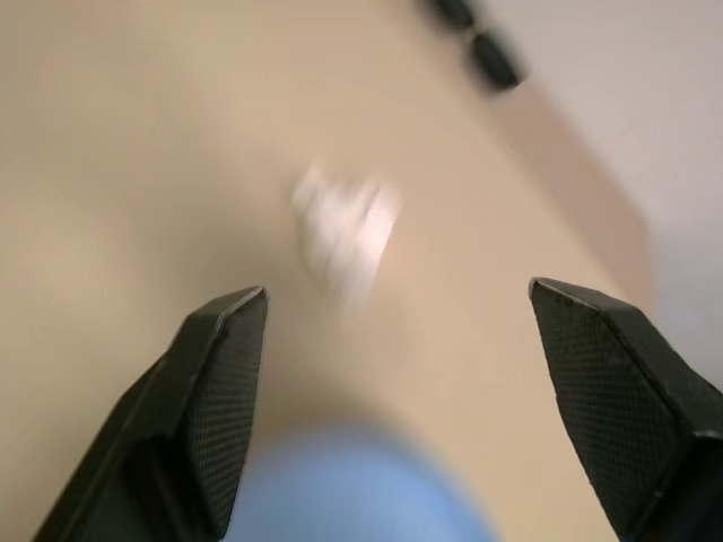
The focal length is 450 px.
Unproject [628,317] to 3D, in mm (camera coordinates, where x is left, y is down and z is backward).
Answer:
(-45, 8, -72)

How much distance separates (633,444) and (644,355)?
0.043ft

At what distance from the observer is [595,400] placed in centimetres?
7.4

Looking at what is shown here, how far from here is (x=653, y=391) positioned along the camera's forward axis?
0.061 meters

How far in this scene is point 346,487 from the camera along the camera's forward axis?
0.569 feet

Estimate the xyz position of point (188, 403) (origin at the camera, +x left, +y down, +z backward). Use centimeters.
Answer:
(2.3, 1.8, -6.0)

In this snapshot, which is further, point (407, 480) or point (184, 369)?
point (407, 480)

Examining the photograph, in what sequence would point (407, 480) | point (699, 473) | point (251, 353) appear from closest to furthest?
point (699, 473), point (251, 353), point (407, 480)

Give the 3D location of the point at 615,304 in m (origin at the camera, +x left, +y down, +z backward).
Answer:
(-0.045, 0.006, -0.077)

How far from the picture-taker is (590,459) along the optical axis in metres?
0.076

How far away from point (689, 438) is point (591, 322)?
0.023m

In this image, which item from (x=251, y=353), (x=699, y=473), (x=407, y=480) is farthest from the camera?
(x=407, y=480)

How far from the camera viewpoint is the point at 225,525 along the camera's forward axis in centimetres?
7.0

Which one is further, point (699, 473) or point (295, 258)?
point (295, 258)

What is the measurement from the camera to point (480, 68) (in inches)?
17.90

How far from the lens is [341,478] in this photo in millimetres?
173

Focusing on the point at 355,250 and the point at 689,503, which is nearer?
the point at 689,503

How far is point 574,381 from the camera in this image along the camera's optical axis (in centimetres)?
8.1

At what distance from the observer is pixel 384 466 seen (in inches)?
7.26

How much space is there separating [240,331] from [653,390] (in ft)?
0.211

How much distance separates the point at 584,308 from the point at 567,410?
21mm
